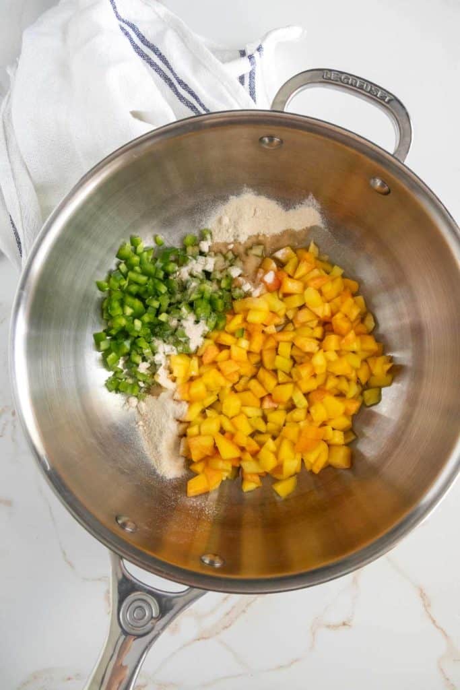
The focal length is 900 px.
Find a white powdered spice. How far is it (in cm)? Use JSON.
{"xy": [259, 217], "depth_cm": 56.2}
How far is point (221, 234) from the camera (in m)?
0.567
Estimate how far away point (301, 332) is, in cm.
55.3
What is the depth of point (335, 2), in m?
0.590
